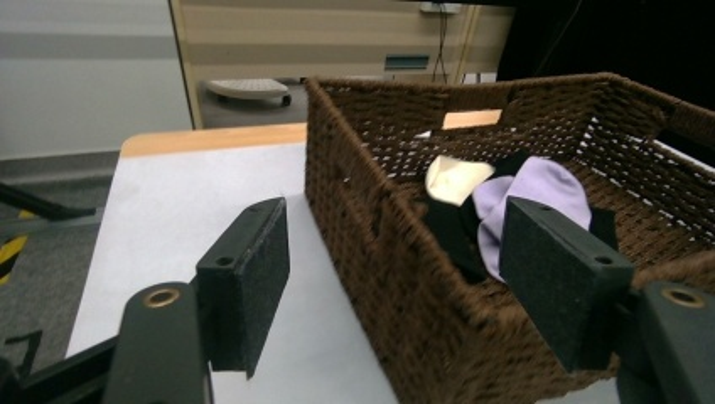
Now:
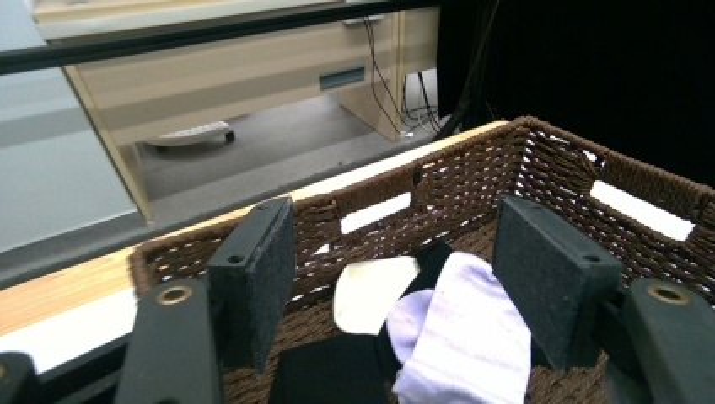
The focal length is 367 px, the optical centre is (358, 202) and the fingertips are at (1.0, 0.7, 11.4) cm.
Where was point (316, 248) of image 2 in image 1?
[421, 131]
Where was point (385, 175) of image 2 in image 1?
[489, 85]
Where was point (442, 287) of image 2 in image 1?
[522, 175]
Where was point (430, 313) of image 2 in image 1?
[510, 192]
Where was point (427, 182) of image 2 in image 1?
[516, 105]
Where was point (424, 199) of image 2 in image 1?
[510, 119]
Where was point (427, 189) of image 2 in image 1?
[515, 111]
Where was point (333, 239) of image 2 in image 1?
[436, 127]
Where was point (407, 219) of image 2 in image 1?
[492, 133]
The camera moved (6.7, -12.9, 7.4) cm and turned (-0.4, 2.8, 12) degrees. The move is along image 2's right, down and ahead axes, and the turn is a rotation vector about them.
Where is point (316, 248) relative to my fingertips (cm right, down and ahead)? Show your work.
In image 1: (421, 131)
Lens distortion: small
With the camera's turn undone = (421, 131) rotated by (0.4, -2.8, -12) degrees = (387, 119)
Disparity in y = 119 - 248 = -129 px
Pixels from centre = 119 - 202 = -83 px
Depth = (focal length * move down - pixels from centre * move ahead) / disparity = (367 * (-12.9) - (-83) * 7.4) / (-129) = (-4734.3 - (-614.2)) / (-129) = -4120.1 / (-129) = 31.9 cm
Right of the camera = (x - centre x) * depth / focal length = (316 - 358) * 31.9 / 367 = -3.7 cm
Down from the camera = (y - centre y) * depth / focal length = (248 - 202) * 31.9 / 367 = 4.0 cm
Offset = (right, down, depth) - fingertips = (-3.7, 4.0, 31.9) - (1.0, 0.7, 11.4) = (-4.7, 3.3, 20.5) cm
Is that point where the fingertips would close? no
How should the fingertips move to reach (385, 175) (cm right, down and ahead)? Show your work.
In image 1: (489, 85)
Lens distortion: small
With the camera's turn undone = (489, 85) rotated by (0.4, -2.8, -12) degrees = (443, 61)
Disparity in y = 61 - 175 = -114 px
Pixels from centre = 61 - 202 = -141 px
Depth = (focal length * move down - pixels from centre * move ahead) / disparity = (367 * (-12.9) - (-141) * 7.4) / (-114) = (-4734.3 - (-1043.4)) / (-114) = -3690.9 / (-114) = 32.4 cm
Right of the camera = (x - centre x) * depth / focal length = (385 - 358) * 32.4 / 367 = 2.4 cm
Down from the camera = (y - centre y) * depth / focal length = (175 - 202) * 32.4 / 367 = -2.4 cm
Offset = (right, down, depth) - fingertips = (2.4, -2.4, 32.4) - (1.0, 0.7, 11.4) = (1.4, -3.1, 21.0) cm
Is that point where the fingertips would close? no
